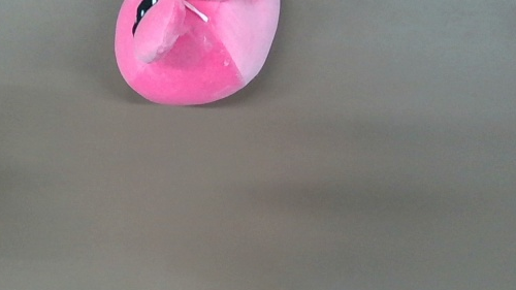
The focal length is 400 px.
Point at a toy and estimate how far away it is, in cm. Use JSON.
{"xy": [197, 20], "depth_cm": 34.4}
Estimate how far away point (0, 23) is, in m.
0.481
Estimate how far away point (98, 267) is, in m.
0.598
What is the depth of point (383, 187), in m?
0.560
